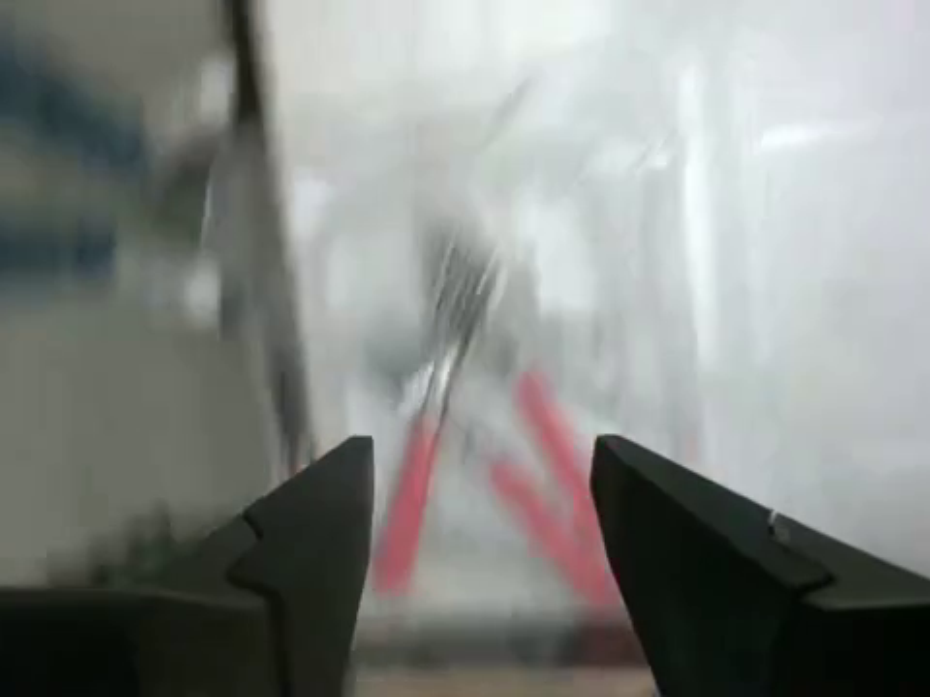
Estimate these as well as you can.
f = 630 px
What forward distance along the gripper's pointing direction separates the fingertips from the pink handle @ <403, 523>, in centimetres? 19.6cm
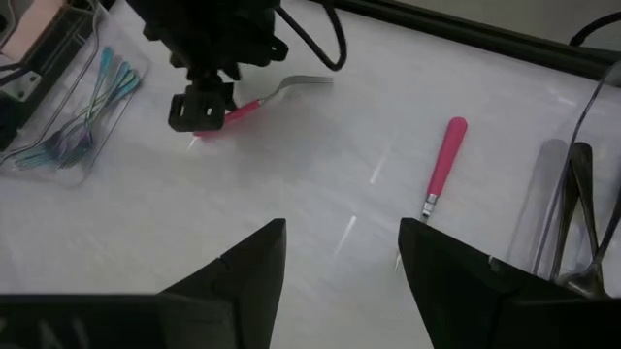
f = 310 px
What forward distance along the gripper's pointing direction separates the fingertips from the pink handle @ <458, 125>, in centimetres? 24.4cm
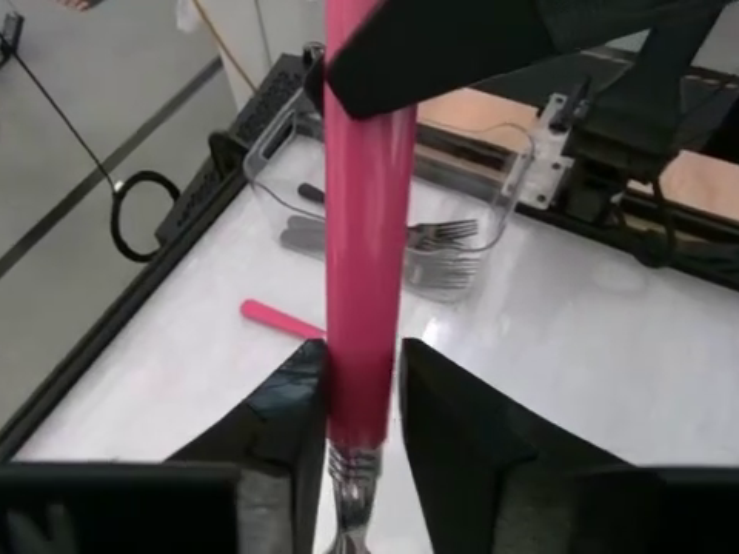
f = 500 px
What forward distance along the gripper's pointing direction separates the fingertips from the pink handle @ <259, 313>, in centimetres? 37.0cm
